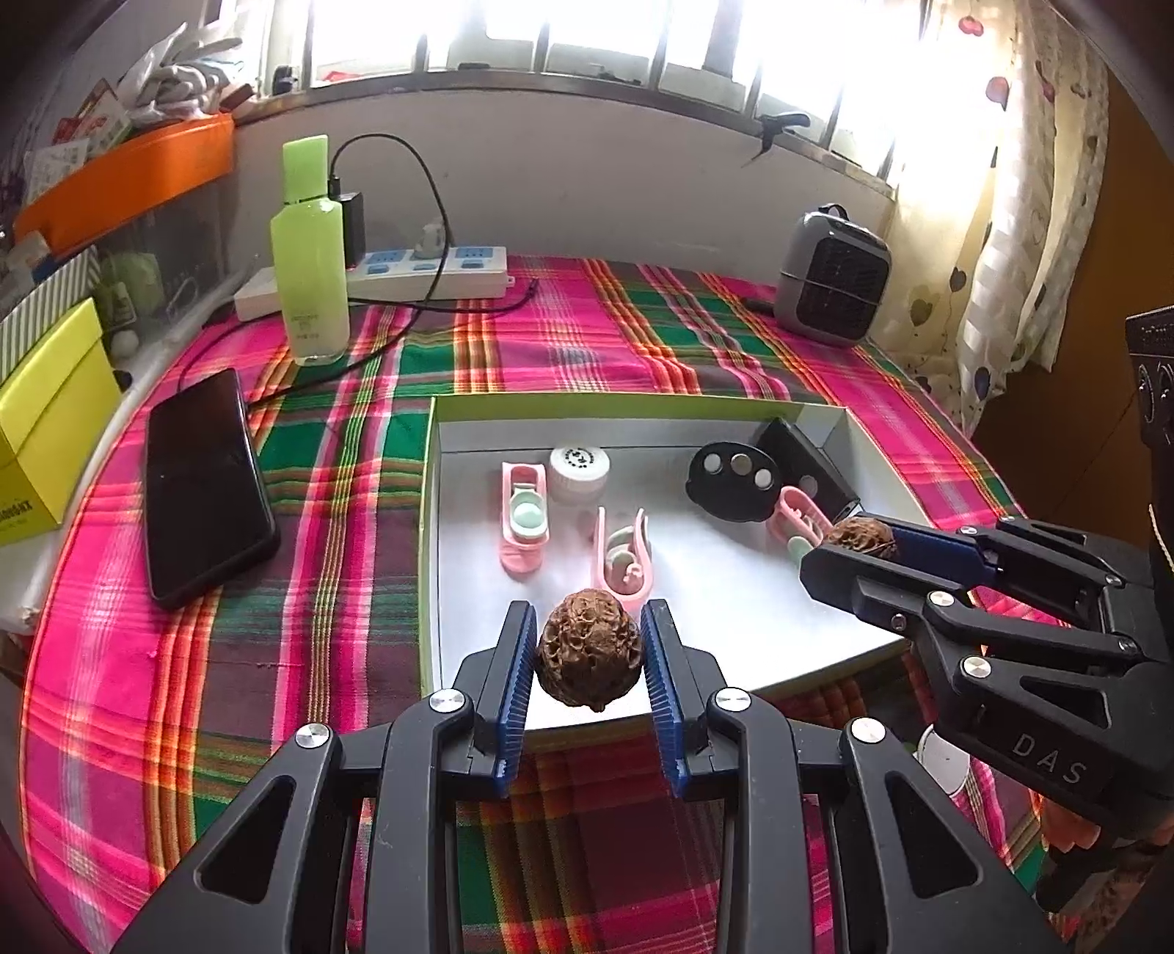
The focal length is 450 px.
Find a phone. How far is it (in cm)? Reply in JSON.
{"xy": [202, 485], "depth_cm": 16.6}
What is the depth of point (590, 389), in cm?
27.3
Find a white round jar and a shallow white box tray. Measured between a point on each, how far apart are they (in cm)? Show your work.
White round jar: at (580, 474), depth ≈ 19.3 cm
Shallow white box tray: at (470, 426), depth ≈ 20.7 cm
Offset across the image ≈ 5.7 cm
Depth offset = 20.7 − 19.3 = 1.4 cm
Distance = √(offset across the image² + depth offset²) = √(5.7² + 1.4²) = 5.9 cm
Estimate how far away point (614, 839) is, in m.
0.116
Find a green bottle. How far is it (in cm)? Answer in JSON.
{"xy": [309, 265], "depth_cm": 21.0}
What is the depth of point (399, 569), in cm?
17.1
